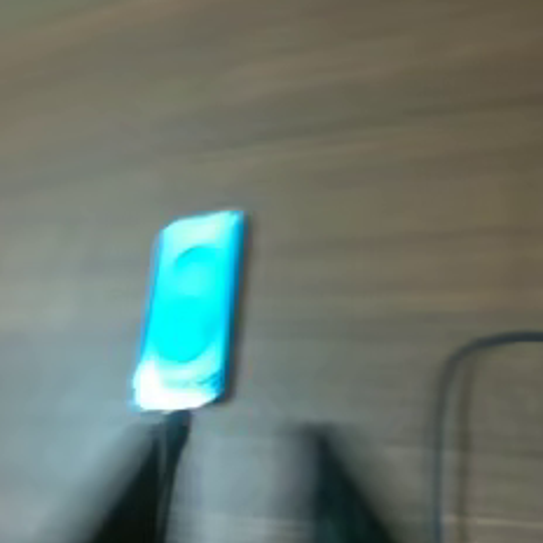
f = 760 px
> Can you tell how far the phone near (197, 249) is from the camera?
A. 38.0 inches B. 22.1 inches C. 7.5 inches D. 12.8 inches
B
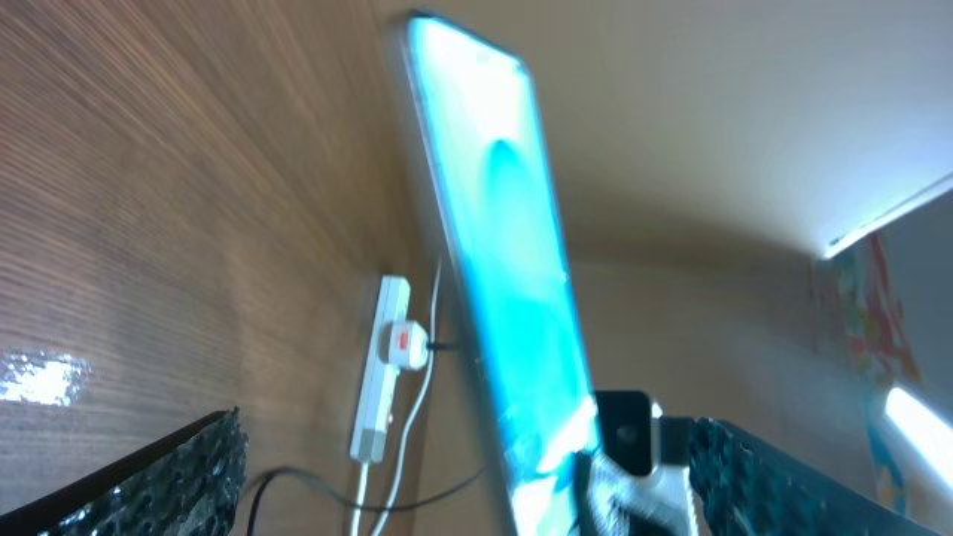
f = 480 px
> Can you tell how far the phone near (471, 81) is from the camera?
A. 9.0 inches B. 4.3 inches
B
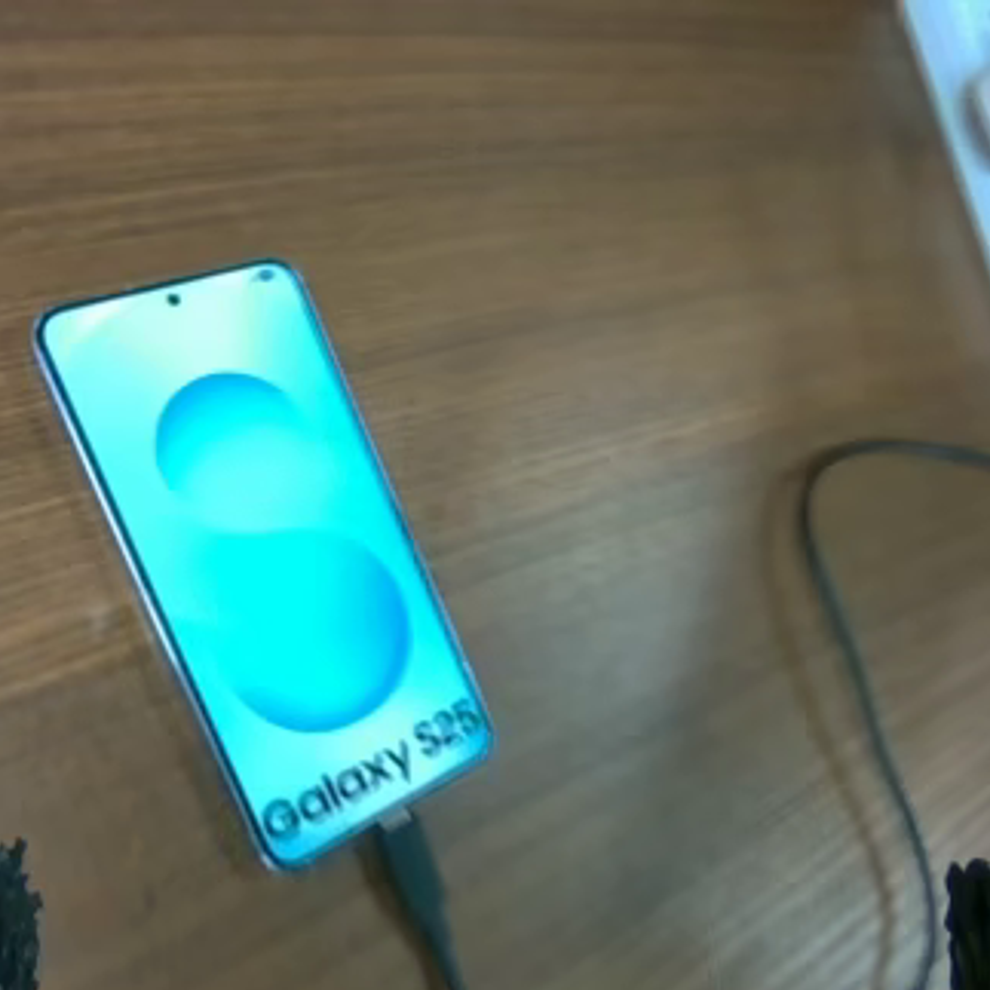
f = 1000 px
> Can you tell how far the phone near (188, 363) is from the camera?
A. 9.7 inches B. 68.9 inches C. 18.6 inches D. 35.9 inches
A
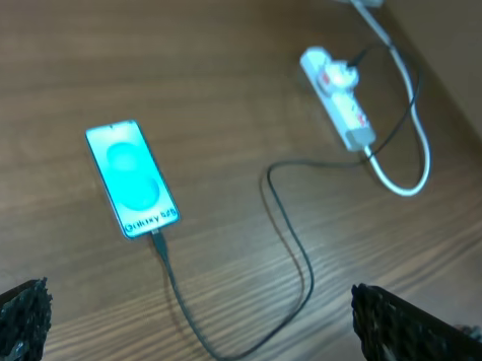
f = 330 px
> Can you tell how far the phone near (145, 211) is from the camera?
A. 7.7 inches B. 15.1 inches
B
